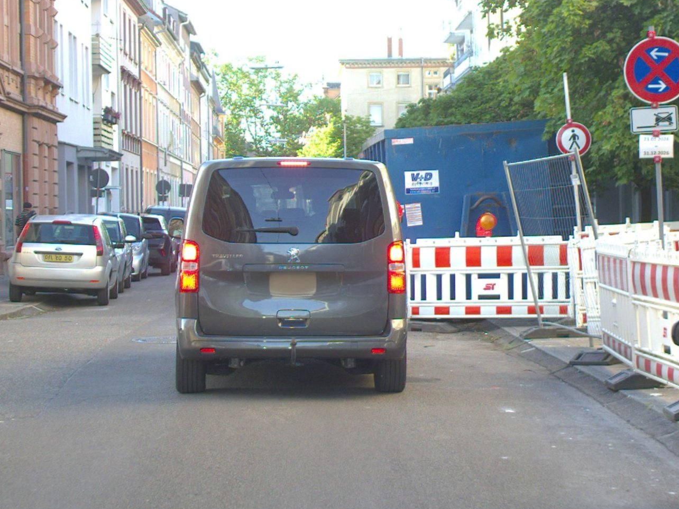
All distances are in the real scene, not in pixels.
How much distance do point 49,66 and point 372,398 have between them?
106 feet

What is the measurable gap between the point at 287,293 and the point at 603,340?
5.39m

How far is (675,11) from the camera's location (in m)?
20.9

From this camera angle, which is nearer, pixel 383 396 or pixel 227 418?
pixel 227 418

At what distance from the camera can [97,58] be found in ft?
191

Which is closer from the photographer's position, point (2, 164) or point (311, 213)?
point (311, 213)

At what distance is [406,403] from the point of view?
14287 mm

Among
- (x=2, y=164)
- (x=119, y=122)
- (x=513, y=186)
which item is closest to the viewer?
(x=513, y=186)

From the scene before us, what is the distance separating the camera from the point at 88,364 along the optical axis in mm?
17877

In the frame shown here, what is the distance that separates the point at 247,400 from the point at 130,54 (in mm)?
58181

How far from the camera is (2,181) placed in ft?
127

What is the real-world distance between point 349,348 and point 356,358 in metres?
0.09

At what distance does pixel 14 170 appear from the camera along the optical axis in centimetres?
4232

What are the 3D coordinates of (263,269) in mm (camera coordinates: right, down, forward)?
(-584, 113, 13837)

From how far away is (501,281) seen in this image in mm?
23759

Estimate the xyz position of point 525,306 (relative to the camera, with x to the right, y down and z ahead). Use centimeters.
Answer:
(245, 68, 2386)

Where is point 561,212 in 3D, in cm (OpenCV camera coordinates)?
(291, -55, 2380)

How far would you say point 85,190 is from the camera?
53.1 m

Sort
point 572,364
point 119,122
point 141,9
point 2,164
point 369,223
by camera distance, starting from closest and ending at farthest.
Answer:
1. point 369,223
2. point 572,364
3. point 2,164
4. point 119,122
5. point 141,9

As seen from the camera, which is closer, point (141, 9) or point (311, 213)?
point (311, 213)

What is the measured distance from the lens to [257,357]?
45.0ft

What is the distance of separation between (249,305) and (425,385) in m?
2.49

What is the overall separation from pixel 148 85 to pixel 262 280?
214ft
